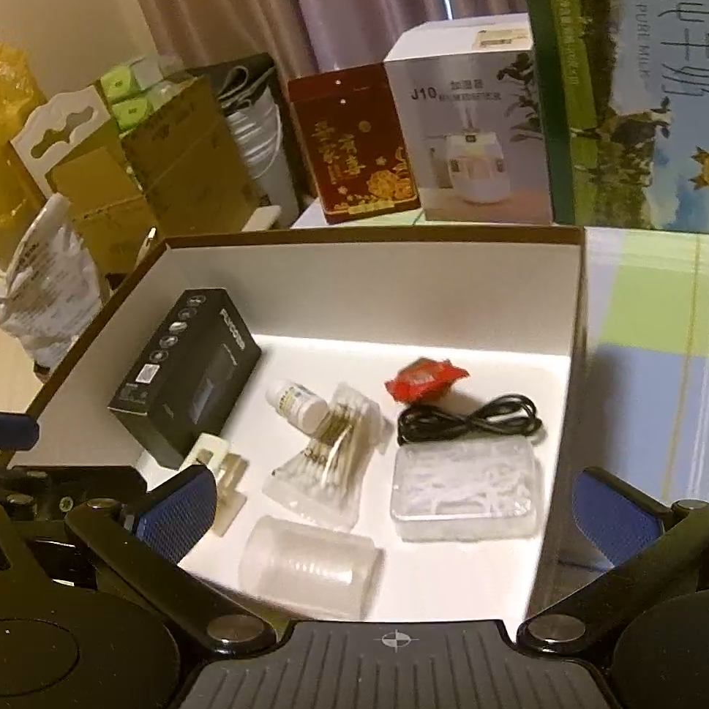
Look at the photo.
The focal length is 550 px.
Could a hand that only just wraps around the black carton at (189,374) manage to wrap around the red packet at (422,377)? Return JSON.
Answer:
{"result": "yes"}
Is the arm more likely to bump nearby things while moving the black carton at (189,374) than while moving the red packet at (422,377)? Return JSON.
Answer:
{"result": "yes"}
A card covers exactly one half of the image, right or left. Which half must it be if the black carton at (189,374) is showing? Return JSON.
Answer:
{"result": "right"}
